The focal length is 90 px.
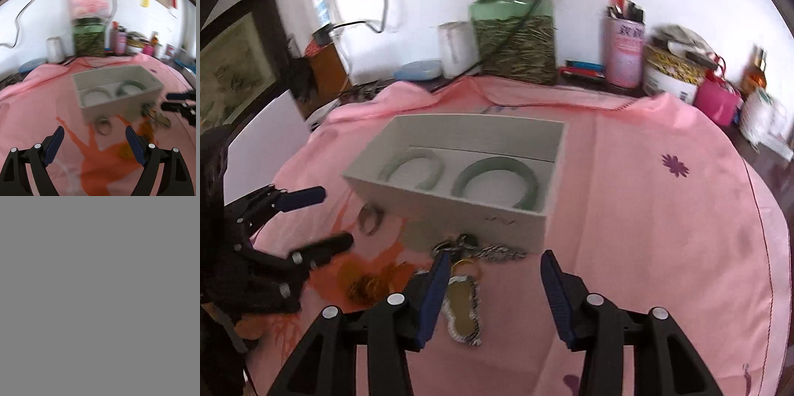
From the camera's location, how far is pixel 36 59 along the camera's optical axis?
1.123 feet

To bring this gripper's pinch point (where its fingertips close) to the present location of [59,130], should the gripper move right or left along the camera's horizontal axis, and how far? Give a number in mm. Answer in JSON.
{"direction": "left", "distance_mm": 39}

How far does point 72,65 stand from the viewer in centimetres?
26.5

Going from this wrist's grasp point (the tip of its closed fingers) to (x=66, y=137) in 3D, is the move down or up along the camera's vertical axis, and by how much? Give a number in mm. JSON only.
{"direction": "down", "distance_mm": 23}

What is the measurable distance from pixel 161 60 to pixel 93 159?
63.7 cm

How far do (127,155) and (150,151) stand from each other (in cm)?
6.7

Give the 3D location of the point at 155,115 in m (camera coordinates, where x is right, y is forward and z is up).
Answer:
(0.119, 0.164, -0.035)

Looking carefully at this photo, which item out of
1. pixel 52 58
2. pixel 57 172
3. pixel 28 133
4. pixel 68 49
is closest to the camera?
pixel 57 172

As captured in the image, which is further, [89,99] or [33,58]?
[33,58]

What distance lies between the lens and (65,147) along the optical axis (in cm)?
12.1

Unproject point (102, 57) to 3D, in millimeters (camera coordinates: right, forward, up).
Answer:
(18, 320, 150)

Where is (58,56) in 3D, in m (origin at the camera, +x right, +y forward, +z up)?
(-0.157, 0.326, 0.168)

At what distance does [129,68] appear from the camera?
0.695 ft

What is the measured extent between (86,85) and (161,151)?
0.642ft

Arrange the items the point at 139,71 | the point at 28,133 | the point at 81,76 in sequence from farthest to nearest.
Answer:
the point at 139,71
the point at 81,76
the point at 28,133

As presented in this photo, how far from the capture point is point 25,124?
5.57 inches

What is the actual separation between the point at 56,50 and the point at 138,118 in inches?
14.18

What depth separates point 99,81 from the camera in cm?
22.1

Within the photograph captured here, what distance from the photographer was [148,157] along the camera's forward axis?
0.182 ft

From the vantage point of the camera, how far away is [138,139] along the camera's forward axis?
0.078 metres

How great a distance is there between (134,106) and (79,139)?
118 millimetres

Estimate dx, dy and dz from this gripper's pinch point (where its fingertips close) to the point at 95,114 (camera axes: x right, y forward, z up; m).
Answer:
(0.000, 0.015, 0.015)

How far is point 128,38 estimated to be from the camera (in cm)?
38.6

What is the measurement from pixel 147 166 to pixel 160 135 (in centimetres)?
12.3

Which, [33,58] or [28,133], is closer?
[28,133]

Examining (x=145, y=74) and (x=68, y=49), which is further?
(x=68, y=49)

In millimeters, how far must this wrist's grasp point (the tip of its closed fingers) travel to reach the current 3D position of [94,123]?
28
